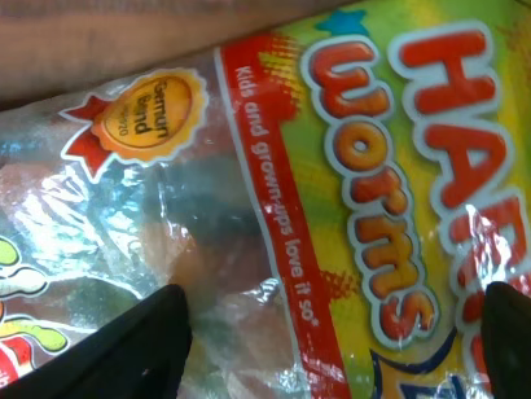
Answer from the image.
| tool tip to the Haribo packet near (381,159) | 38 mm. |
